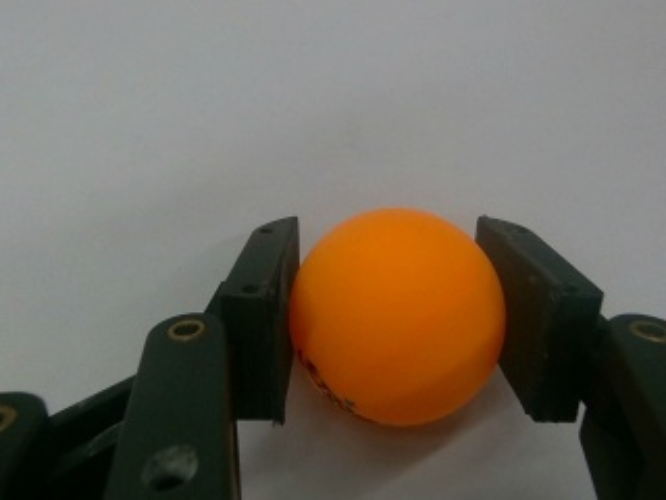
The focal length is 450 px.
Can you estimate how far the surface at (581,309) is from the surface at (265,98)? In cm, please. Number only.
11.4
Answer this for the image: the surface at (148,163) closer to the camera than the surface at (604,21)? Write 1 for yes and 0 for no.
1
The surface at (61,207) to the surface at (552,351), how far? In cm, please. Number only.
12.8
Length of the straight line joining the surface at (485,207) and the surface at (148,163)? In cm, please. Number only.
9.8
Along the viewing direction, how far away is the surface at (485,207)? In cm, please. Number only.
12.4
